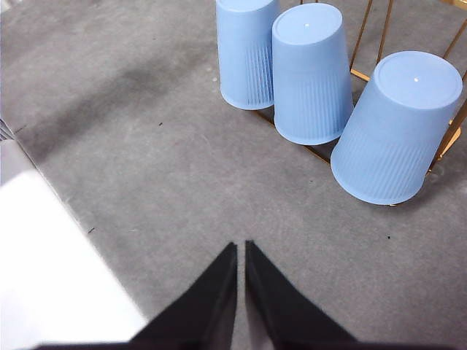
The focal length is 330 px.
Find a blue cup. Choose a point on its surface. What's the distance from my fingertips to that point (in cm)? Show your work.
Where the fingertips would meet: at (241, 252), depth ≈ 12.3 cm
Blue cup: at (381, 157), depth ≈ 24.4 cm
Ahead = object depth − fingertip depth = 24.4 − 12.3 = 12.1 cm
Right of the fingertips ≈ 10.4 cm
Down from the fingertips ≈ -4.2 cm
Straight-line distance = √(ahead² + right² + down²) = √(12.1² + 10.4² + (-4.2)²) = 16.5 cm
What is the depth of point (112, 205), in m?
0.383
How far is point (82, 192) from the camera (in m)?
0.399
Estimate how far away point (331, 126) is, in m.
0.315
